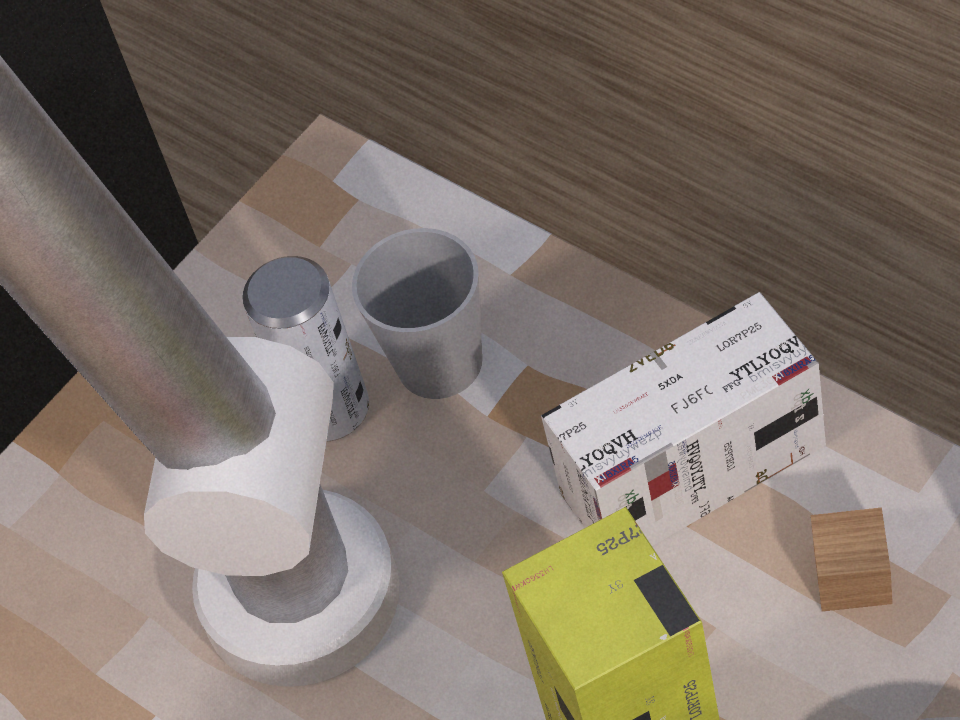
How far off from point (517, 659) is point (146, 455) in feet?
0.954

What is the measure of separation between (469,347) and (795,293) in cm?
100.7

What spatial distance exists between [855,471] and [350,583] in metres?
0.313

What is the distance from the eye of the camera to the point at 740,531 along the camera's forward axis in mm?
1574

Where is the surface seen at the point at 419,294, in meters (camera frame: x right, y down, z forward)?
(-0.038, -0.042, 1.665)

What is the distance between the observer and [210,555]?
1.455 m

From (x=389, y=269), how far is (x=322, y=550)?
21.3 centimetres

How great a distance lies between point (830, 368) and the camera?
2527 millimetres

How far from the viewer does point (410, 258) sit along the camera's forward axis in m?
1.641

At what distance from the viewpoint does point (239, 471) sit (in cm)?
140.4

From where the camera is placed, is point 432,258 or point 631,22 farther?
point 631,22

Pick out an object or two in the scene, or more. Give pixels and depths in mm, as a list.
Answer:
- can (311,327): 1558 mm
- box (690,423): 1514 mm

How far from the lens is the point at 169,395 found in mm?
1358

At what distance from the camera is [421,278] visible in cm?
165.5

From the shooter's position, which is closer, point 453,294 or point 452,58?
point 453,294

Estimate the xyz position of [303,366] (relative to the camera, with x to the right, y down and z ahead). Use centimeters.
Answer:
(-9.8, 0.4, 145.6)

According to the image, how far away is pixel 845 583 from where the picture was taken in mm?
1509

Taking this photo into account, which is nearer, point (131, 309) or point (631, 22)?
point (131, 309)
